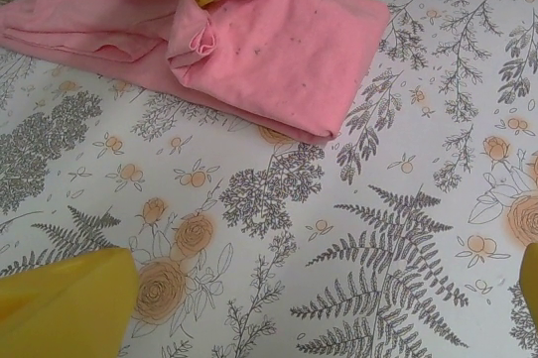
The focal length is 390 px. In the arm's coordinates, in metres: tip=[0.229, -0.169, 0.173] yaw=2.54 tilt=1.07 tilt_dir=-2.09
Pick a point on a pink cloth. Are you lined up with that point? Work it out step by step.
Pink cloth: pixel (278, 55)
Going straight down, the gripper lands at: (366, 337)
Offset right in the picture ≈ -0.053 m
Offset up in the picture ≈ 0.194 m
Picture right, in the arm's axes = (cos(yaw), sin(yaw)) = (cos(2.54), sin(2.54)) = (-0.824, 0.566)
Picture up, in the arm's axes = (-sin(yaw), cos(yaw)) = (-0.566, -0.824)
Move = offset right · picture right + offset up · picture up = -0.053 · (-0.824, 0.566) + 0.194 · (-0.566, -0.824) = (-0.066, -0.190) m
Goal = tip + move = (0.229, -0.169) + (-0.066, -0.190) = (0.163, -0.359) m
Length of the move = √((-0.066)² + (-0.190)²) = 0.201 m
Lined up (within 0.02 m)? 0.201 ≥ 0.02, so no
